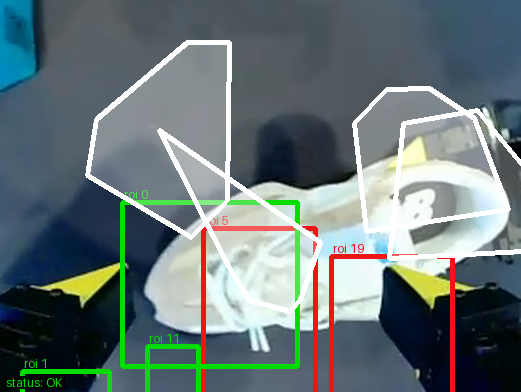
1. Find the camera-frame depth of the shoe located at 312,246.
223 millimetres.
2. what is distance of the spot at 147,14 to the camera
It's about 295 millimetres away.
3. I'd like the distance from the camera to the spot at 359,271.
About 221 millimetres.
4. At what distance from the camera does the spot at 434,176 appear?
234 millimetres from the camera.
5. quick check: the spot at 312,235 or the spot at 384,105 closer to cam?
I'd say the spot at 312,235.
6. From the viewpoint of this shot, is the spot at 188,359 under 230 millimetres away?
No.
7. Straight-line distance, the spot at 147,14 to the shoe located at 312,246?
Somewhere around 263 millimetres.
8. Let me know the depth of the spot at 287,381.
334 millimetres, roughly.
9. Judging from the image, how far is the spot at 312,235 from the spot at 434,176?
That's roughly 100 millimetres.
